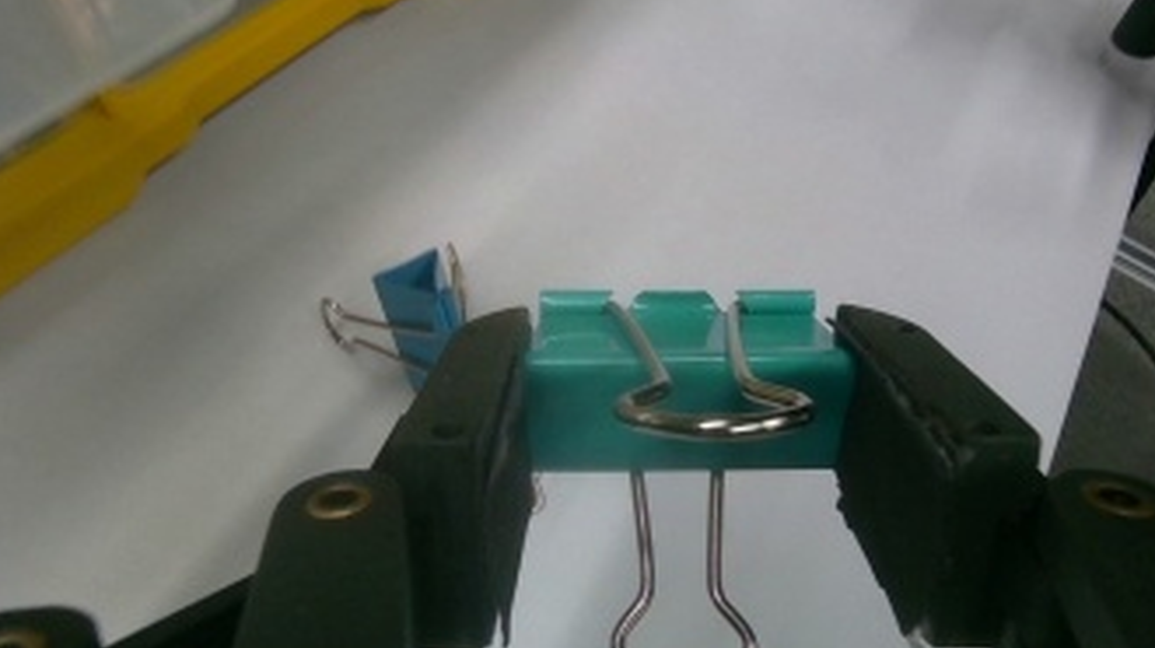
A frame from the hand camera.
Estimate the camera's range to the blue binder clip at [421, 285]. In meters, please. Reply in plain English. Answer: From the viewpoint of this photo, the blue binder clip at [421, 285] is 0.209 meters away.
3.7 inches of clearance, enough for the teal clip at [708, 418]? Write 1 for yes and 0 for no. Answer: 1
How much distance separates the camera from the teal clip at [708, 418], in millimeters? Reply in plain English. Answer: The camera sees the teal clip at [708, 418] at a depth of 88 millimeters.
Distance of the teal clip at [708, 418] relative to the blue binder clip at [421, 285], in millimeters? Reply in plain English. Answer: The 3D distance between the blue binder clip at [421, 285] and the teal clip at [708, 418] comes to 138 millimeters.
